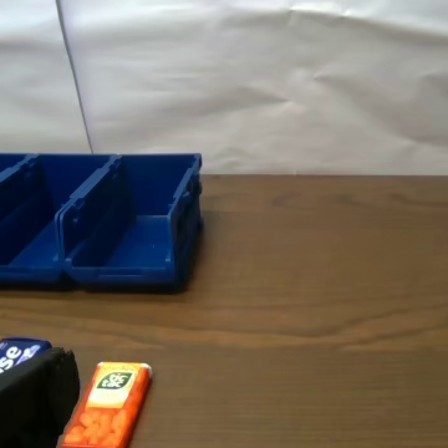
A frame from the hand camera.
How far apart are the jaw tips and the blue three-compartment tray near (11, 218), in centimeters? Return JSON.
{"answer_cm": 41.7}
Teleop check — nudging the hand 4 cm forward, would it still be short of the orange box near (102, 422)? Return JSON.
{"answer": true}
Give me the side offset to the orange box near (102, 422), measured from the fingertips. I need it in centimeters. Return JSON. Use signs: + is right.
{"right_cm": -10.7}
